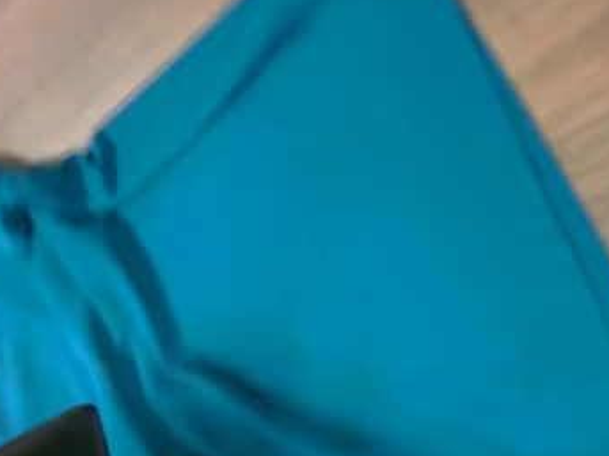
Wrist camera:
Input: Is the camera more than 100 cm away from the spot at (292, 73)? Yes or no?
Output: No
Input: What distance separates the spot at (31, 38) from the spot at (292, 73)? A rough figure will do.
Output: Around 29 cm
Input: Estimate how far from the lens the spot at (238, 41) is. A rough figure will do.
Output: Around 47 cm
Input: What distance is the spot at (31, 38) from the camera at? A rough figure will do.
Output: Around 59 cm
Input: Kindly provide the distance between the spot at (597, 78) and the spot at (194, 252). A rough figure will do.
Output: Around 35 cm
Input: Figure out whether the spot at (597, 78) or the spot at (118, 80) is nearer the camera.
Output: The spot at (597, 78)
